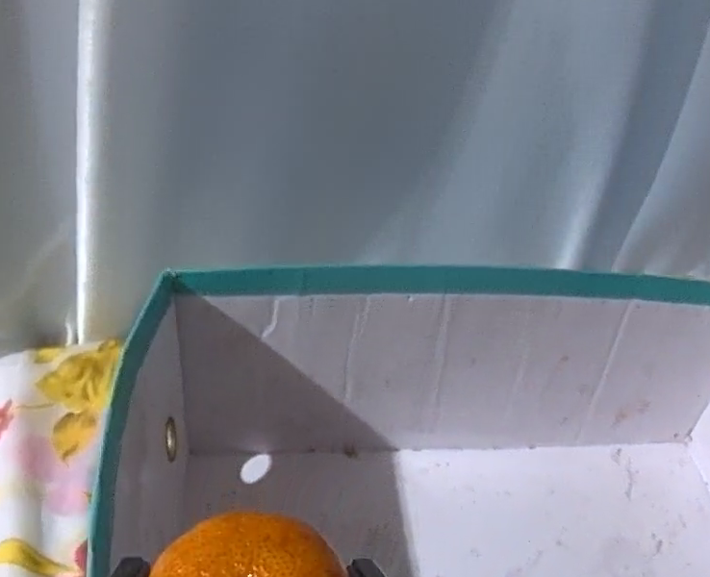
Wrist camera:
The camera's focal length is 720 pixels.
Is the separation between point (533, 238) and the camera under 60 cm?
yes
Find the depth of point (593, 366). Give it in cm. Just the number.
33.3
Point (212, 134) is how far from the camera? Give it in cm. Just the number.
33.8
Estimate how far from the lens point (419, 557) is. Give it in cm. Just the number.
29.9
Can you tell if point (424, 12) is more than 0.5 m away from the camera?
no
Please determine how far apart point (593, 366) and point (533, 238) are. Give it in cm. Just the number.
13.3
